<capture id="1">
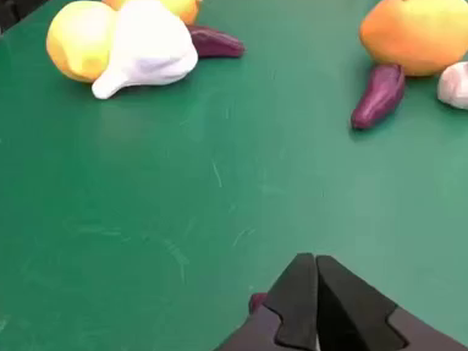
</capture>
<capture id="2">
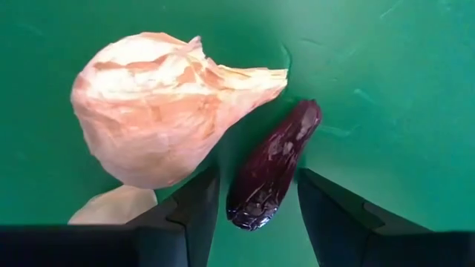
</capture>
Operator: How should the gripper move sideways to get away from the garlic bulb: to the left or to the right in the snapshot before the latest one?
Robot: left
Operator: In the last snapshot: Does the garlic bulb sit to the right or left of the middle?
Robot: left
